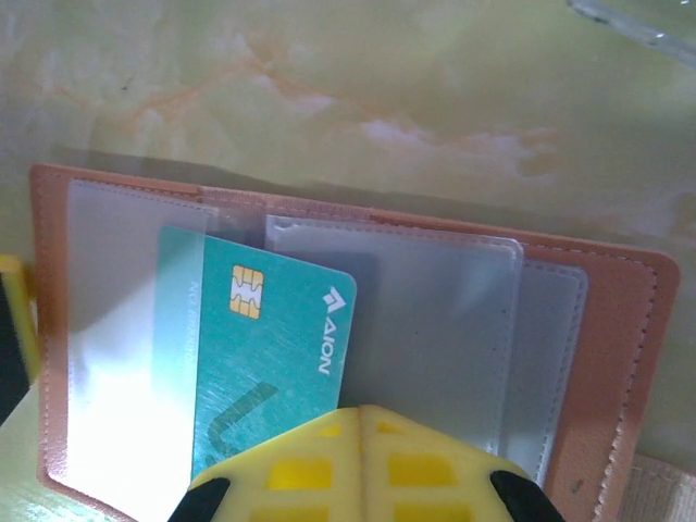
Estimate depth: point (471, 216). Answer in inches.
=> 3.5 in
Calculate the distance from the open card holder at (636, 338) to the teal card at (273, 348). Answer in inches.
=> 3.0 in
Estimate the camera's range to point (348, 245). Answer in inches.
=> 3.8 in
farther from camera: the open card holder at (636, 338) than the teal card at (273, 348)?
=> no
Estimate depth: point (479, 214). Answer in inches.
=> 3.5 in
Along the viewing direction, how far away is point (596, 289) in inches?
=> 3.3 in
